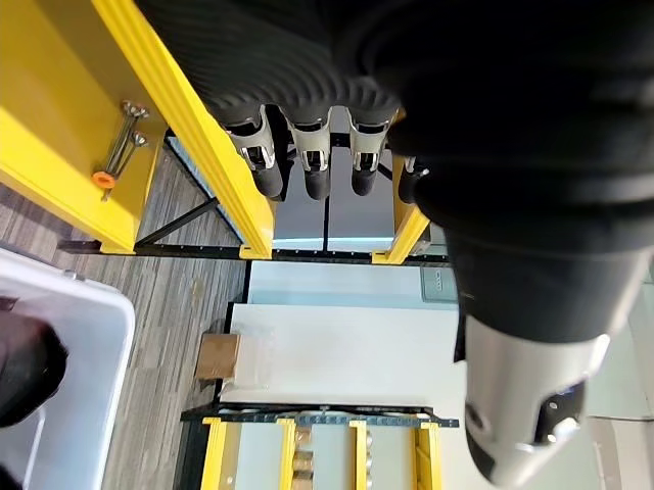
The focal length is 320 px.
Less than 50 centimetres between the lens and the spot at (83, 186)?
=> Nope
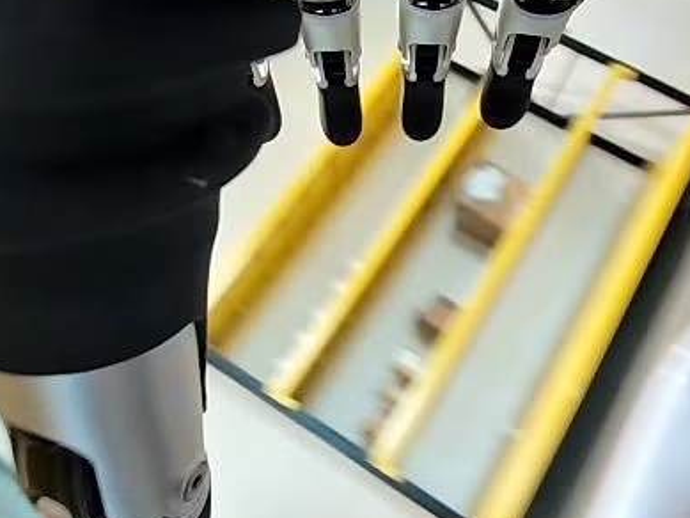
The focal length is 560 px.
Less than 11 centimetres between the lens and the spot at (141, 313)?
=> Yep
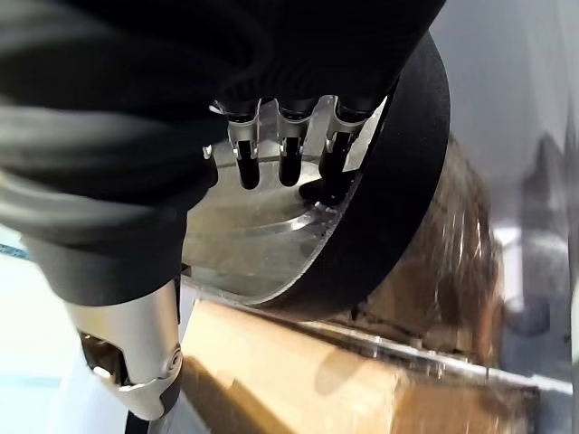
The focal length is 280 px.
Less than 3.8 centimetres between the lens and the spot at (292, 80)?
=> Nope
